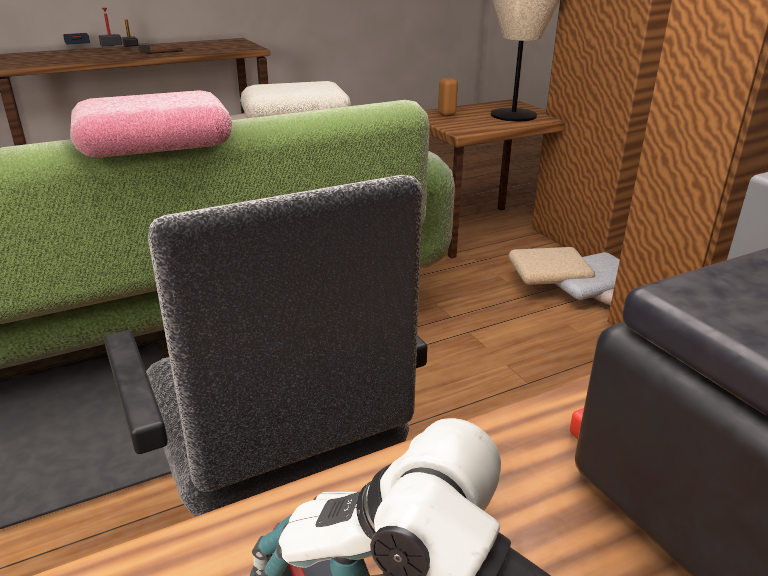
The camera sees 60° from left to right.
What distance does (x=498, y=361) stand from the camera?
2547 millimetres

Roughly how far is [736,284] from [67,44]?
4.283 m

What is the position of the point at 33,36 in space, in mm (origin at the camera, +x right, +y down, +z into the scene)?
(-2164, -1553, 4089)

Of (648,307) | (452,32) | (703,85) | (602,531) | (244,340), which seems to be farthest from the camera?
(452,32)

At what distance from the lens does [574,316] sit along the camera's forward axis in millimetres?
2843

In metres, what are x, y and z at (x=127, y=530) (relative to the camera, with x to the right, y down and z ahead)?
(-0.709, 0.670, 1.830)

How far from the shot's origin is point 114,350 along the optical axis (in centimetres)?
140.0

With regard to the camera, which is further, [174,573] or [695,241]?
[695,241]

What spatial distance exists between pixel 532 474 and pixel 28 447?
176.1 centimetres

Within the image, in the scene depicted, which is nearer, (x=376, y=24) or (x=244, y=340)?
(x=244, y=340)

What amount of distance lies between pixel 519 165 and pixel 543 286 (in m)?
1.756

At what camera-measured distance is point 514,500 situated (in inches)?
37.03

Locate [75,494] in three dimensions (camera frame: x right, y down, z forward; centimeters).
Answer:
(-89.8, 60.1, 192.7)

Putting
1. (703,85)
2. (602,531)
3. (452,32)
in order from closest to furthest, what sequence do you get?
(602,531)
(703,85)
(452,32)

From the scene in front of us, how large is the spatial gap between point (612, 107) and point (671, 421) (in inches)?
97.08

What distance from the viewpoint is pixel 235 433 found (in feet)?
3.806

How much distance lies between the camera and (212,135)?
1.800m

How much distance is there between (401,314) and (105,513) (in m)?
1.211

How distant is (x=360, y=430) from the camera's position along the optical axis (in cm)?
130.3

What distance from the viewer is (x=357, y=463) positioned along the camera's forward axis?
3.289 feet

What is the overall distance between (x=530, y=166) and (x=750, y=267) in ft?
12.567

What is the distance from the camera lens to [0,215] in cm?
173.2

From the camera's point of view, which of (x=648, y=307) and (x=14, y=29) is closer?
(x=648, y=307)
